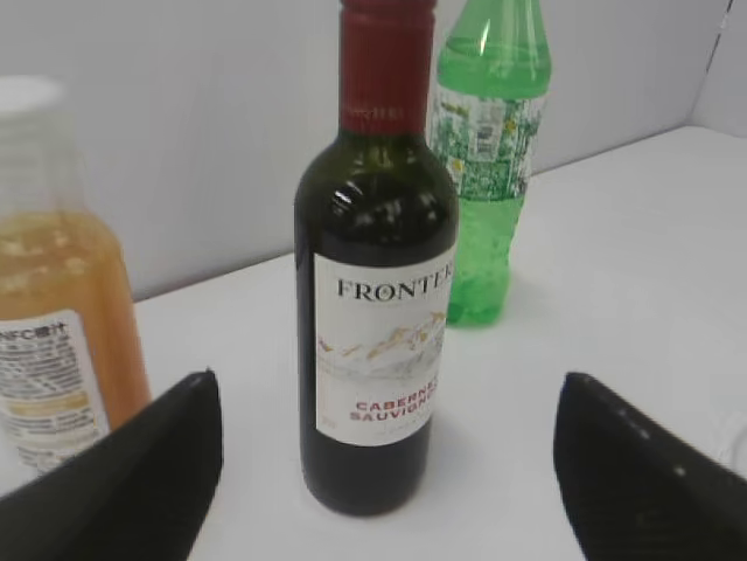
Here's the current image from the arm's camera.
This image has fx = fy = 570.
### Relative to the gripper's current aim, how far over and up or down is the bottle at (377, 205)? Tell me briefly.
0.2 cm to the left and 2.8 cm up.

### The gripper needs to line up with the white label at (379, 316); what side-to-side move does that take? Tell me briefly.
Should be 0.1 cm to the left.

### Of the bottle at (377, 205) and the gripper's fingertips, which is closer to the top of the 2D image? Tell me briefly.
The bottle at (377, 205) is closer to the top edge than the gripper's fingertips.

